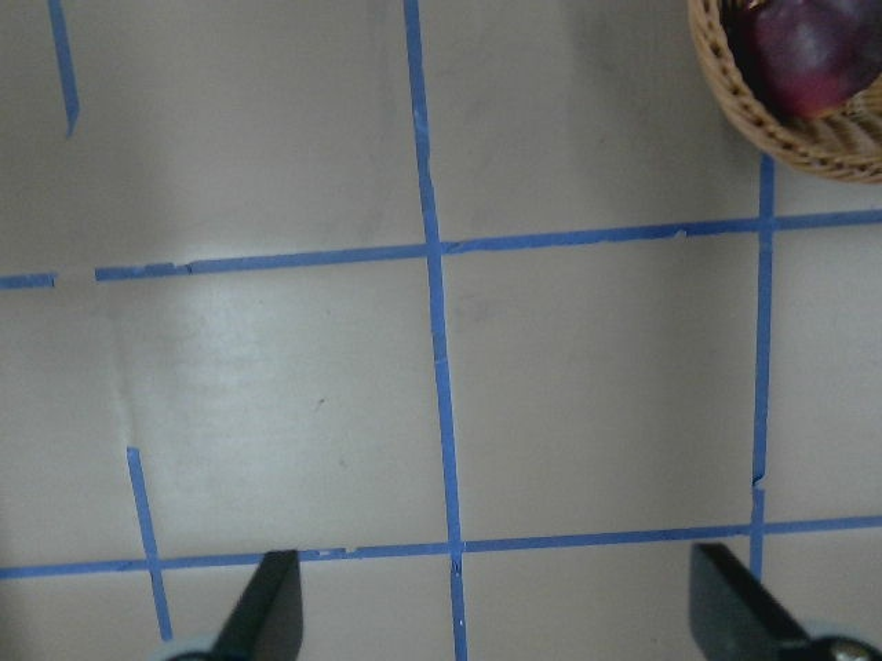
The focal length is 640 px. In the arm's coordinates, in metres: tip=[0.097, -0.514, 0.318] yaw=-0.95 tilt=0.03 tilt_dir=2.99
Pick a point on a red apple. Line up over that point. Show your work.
Red apple: pixel (806, 54)
Going straight down, the gripper lands at: (471, 351)
Offset right in the picture ≈ 0.198 m
Offset up in the picture ≈ 0.183 m
Picture right, in the arm's axes = (cos(yaw), sin(yaw)) = (cos(-0.95), sin(-0.95)) = (0.582, -0.813)
Picture up, in the arm's axes = (-sin(yaw), cos(yaw)) = (0.813, 0.582)
Move = offset right × picture right + offset up × picture up = 0.198 × (0.582, -0.813) + 0.183 × (0.813, 0.582) = (0.264, -0.054) m
Target = tip + move = (0.097, -0.514) + (0.264, -0.054) = (0.361, -0.568) m
Length of the move = √(0.264² + (-0.054)²) = 0.269 m
Already lined up (within 0.02 m)? 0.269 ≥ 0.02, so no
